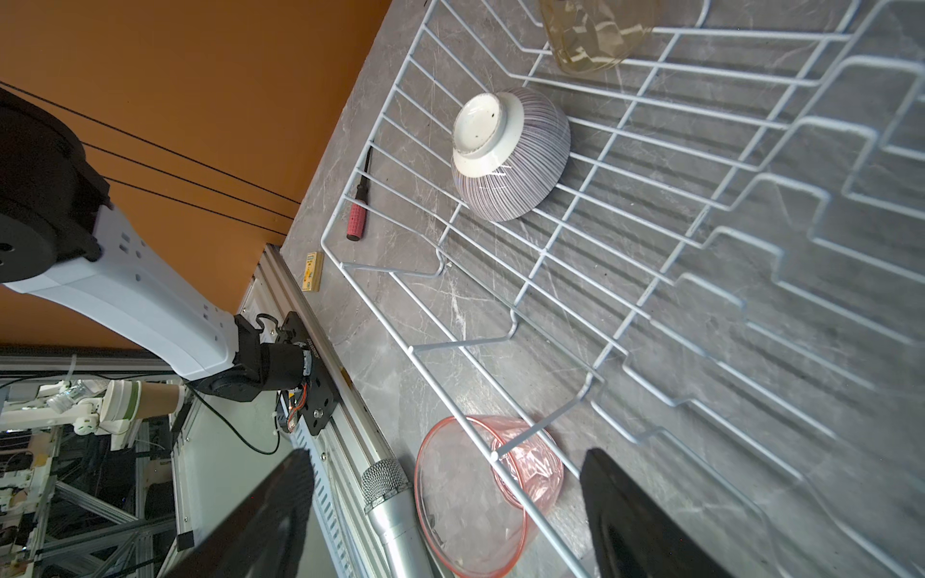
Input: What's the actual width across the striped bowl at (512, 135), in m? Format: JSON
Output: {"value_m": 0.095}
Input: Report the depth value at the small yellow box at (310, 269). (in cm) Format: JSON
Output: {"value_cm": 52.7}
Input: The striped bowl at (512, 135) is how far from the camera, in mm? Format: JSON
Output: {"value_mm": 250}
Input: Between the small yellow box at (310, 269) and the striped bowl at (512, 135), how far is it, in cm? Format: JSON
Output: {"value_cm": 40.1}
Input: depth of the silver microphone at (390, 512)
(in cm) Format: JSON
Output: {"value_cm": 30.0}
